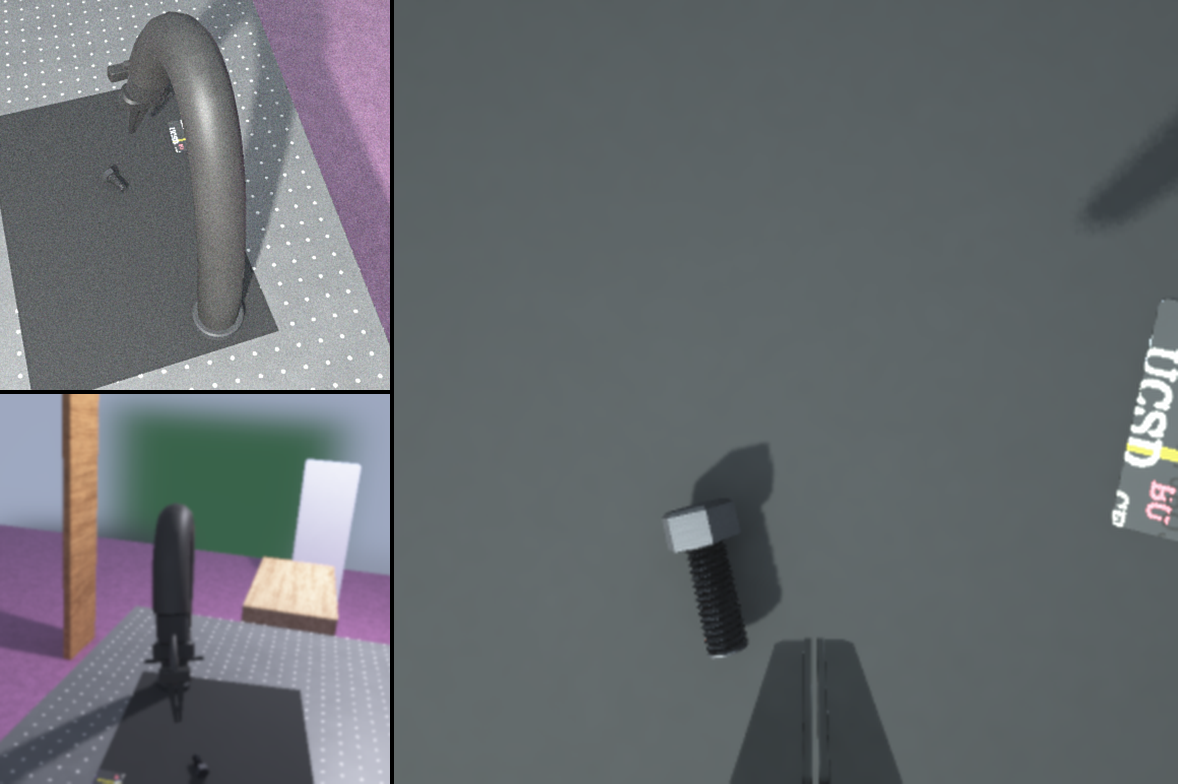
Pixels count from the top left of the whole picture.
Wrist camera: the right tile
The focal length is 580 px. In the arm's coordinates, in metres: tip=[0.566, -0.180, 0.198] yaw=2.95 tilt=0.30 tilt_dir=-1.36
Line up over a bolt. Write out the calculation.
Bolt: pixel (711, 570)
Going straight down, the gripper lands at: (848, 532)
Gap right in the image ≈ -0.050 m
Gap up in the image ≈ -0.012 m
Image right, in the arm's axes = (cos(yaw), sin(yaw)) = (cos(2.95), sin(2.95)) = (-0.982, 0.190)
Image up, in the arm's axes = (-sin(yaw), cos(yaw)) = (-0.190, -0.982)
Move = gap right × image right + gap up × image up = -0.050 × (-0.982, 0.190) + (-0.012) × (-0.190, -0.982) = (0.051, 0.002) m
Target = tip + move = (0.566, -0.180) + (0.051, 0.002) = (0.617, -0.178) m
Distance to move = √(0.051² + 0.002²) = 0.051 m
Lined up before moving (within 0.02 m)? 0.051 ≥ 0.02, so no
